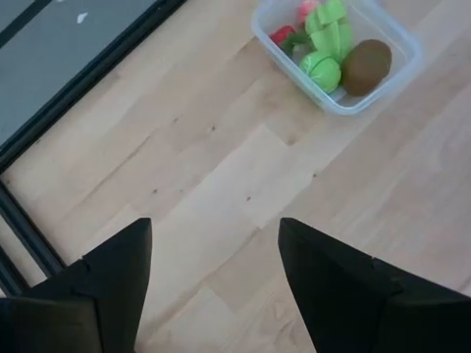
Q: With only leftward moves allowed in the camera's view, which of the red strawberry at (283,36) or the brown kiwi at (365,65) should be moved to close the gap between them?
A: the brown kiwi
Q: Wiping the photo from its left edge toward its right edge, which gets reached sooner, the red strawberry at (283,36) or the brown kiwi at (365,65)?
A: the red strawberry
